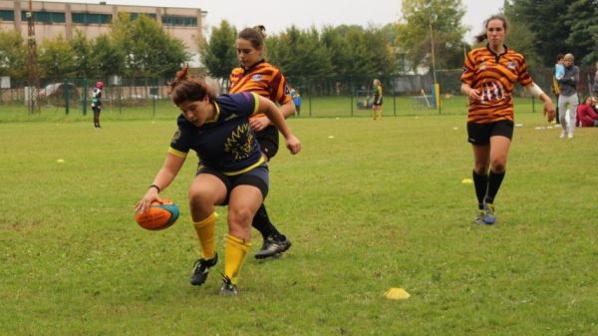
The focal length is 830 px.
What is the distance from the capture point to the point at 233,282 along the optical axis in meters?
5.57

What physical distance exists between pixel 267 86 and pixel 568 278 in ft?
9.51

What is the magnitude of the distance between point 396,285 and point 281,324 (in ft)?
3.94

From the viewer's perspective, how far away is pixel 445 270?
20.0ft

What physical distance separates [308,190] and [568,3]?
5081 centimetres

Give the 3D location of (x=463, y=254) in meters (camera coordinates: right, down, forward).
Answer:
(1.33, 0.70, 6.65)

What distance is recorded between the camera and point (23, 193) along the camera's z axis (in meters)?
11.2

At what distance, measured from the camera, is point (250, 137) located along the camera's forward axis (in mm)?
5914

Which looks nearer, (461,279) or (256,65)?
(461,279)

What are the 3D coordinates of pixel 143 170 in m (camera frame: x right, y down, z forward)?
(-2.67, 0.05, 14.12)

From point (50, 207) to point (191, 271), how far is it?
13.4 feet

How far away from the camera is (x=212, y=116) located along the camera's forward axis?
219 inches

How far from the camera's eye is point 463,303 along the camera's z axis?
5.16 m

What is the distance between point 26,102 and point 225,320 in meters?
41.8

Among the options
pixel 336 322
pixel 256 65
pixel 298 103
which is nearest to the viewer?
pixel 336 322

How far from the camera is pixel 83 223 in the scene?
28.2ft

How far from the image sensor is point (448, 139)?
20.5 metres

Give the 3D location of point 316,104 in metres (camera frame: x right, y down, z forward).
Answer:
(0.96, -3.52, 45.50)

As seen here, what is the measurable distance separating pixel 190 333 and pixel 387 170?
870 centimetres

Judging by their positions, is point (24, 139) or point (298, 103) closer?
point (24, 139)

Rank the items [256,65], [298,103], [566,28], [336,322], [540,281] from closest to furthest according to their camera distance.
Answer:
1. [336,322]
2. [540,281]
3. [256,65]
4. [298,103]
5. [566,28]

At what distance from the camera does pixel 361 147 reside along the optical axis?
18.6 metres

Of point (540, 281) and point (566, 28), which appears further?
point (566, 28)
